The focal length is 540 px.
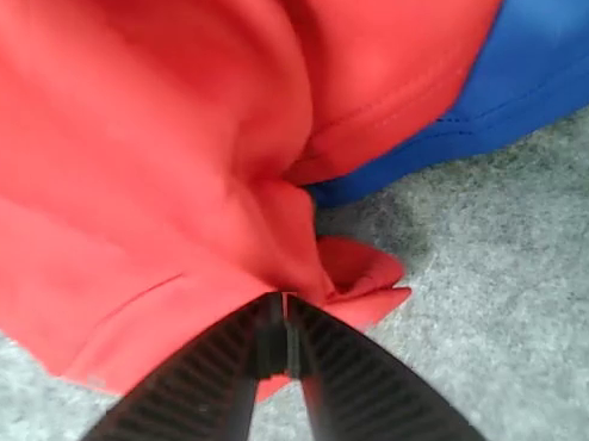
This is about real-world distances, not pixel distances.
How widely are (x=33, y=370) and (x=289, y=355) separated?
0.486 feet

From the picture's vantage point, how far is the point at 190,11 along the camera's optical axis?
9.1 cm

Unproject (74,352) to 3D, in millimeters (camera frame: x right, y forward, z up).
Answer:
(-75, 187, -45)

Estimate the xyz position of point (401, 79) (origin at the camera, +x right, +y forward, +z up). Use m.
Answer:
(0.025, 0.125, 0.033)

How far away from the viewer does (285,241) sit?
110mm

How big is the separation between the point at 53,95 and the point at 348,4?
0.212 feet

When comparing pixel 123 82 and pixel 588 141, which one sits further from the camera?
pixel 588 141

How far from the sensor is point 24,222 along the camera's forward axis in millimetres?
169

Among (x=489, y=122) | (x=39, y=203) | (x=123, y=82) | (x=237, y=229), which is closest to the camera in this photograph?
(x=123, y=82)

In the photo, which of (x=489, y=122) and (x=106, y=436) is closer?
(x=106, y=436)

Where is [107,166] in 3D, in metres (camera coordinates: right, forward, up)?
(-0.031, 0.091, 0.009)

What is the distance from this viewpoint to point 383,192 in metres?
0.18

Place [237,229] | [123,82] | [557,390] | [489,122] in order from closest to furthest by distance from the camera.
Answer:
1. [123,82]
2. [237,229]
3. [489,122]
4. [557,390]

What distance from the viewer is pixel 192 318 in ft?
0.57

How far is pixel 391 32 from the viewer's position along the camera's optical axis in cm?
11.8

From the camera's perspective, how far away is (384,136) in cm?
13.7

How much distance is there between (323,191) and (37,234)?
8.9cm

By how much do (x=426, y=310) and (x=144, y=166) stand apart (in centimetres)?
12.9

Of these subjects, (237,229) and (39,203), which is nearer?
(237,229)

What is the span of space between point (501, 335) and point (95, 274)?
136 millimetres

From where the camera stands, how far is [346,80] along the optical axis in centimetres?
12.5

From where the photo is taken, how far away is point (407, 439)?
3.28 inches

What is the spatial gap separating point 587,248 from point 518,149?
4.0 cm
